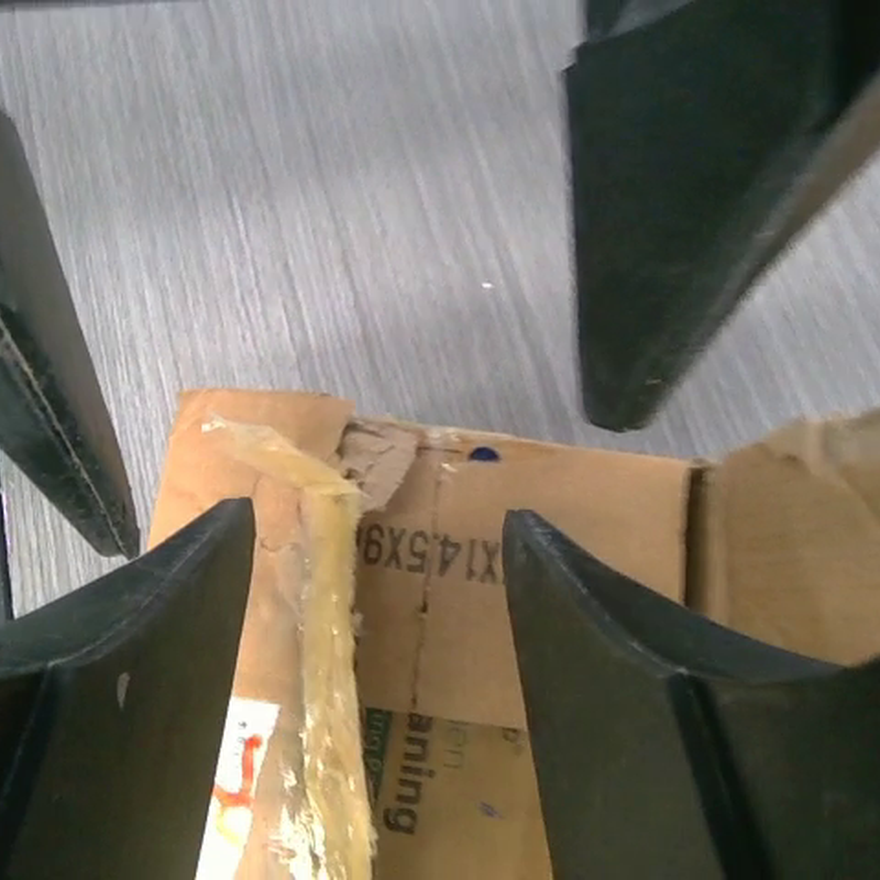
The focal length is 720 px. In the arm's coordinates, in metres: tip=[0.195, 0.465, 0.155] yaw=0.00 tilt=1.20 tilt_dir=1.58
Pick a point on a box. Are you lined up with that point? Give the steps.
Box: at (822, 541)
Going straight down, the gripper lands at: (380, 558)
Gap right in the picture ~ 0.093 m
Gap up in the picture ~ -0.003 m
Picture right, in the arm's axes = (cos(yaw), sin(yaw)) = (cos(0.00), sin(0.00)) = (1.000, 0.000)
Picture up, in the arm's axes = (-sin(yaw), cos(yaw)) = (0.000, 1.000)
Move = gap right * picture right + gap up * picture up = 0.093 * (1.000, 0.000) + (-0.003) * (0.000, 1.000) = (0.093, -0.003) m
Goal = tip + move = (0.195, 0.465) + (0.093, -0.003) = (0.288, 0.462) m
Length of the move = sqrt(0.093**2 + (-0.003)**2) = 0.093 m
Lined up (within 0.02 m)? 0.093 >= 0.02, so no
